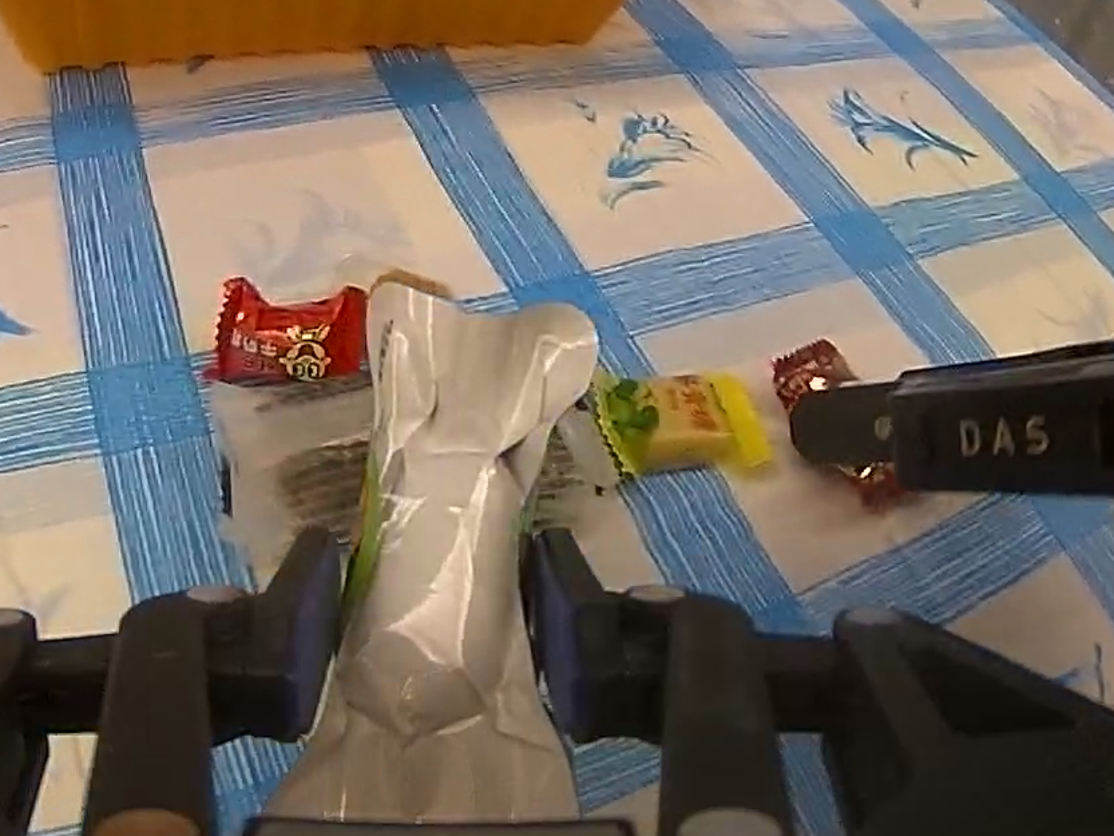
Query: After turning the image a quarter turn clockwise, would the yellow-green candy located at x=681, y=420 sit above or below the red candy located at x=285, y=340?
Result: Below
Query: If the red candy located at x=285, y=340 is pushed straight away from the yellow-green candy located at x=681, y=420, which way does the red candy located at x=285, y=340 slide in the image, right or left?
Result: Left
Query: If the image is covered over from the top downward, is the silver snack pouch hidden before the red candy located at x=285, y=340?
Result: No
